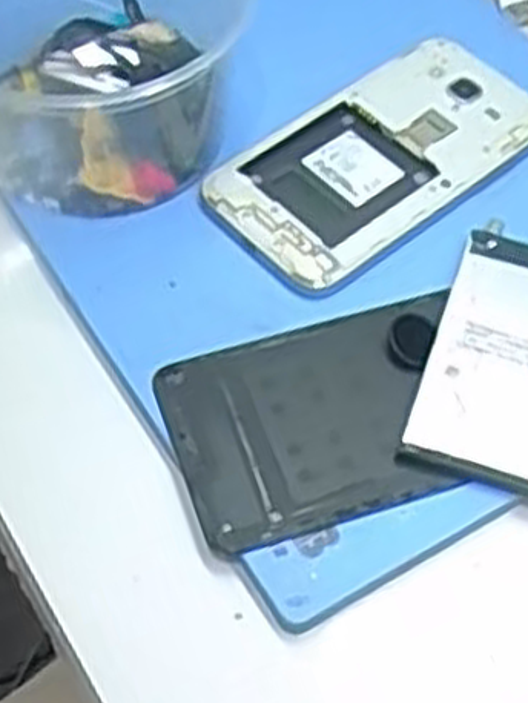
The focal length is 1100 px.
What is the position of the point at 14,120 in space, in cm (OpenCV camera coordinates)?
(-9.4, -8.7, 42.5)

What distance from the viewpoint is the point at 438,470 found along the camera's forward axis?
34.1 cm

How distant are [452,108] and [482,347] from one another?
0.110 m

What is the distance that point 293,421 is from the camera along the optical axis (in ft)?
1.153

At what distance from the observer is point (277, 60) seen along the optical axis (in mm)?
555

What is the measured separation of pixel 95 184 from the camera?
396mm

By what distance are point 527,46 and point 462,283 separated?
14.9cm

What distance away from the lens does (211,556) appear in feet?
1.094

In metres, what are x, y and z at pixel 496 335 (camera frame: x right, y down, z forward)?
(0.077, -0.005, 0.363)

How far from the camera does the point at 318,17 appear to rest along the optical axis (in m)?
0.549

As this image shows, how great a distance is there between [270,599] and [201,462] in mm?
51

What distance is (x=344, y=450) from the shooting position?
34.4cm

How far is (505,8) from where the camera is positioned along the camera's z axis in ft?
1.526

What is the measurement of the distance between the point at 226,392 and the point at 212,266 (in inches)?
2.04

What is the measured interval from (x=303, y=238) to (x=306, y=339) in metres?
0.038

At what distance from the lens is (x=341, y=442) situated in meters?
0.347

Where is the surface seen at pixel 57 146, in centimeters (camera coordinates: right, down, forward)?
(-7.5, -7.4, 40.6)
